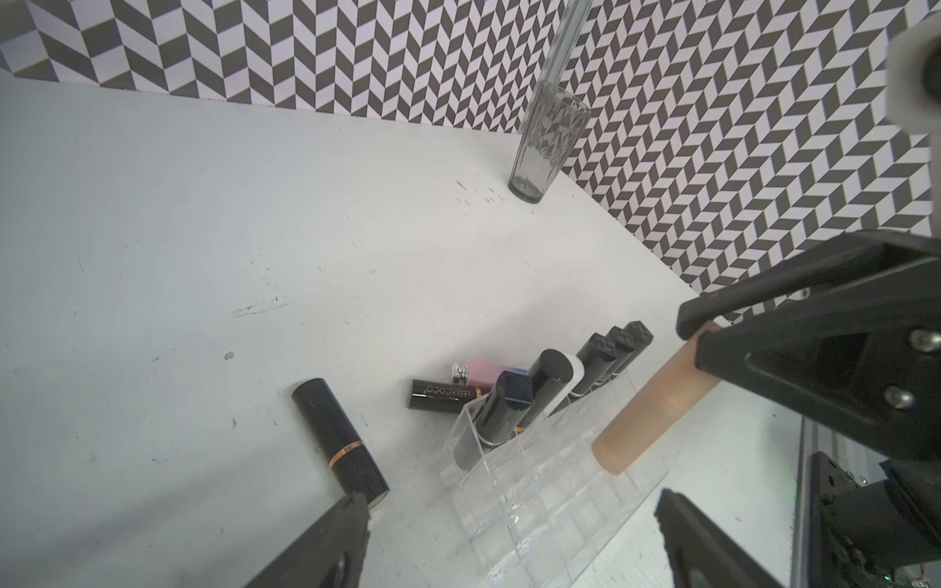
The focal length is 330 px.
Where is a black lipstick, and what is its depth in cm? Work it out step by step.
Position in the image: (338, 438)
Opposite edges: (305, 381), (375, 504)
Size in the image = √((375 − 305)² + (504 − 381)²) = 142 px
True size ≈ 8.5 cm
Depth = focal length × true size / size in the image = 330 × 8.5 / 142 = 19.8 cm
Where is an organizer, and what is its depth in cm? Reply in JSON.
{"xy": [556, 514], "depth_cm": 23.4}
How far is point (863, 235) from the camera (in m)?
0.139
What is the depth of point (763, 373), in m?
0.128
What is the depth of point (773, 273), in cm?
14.7
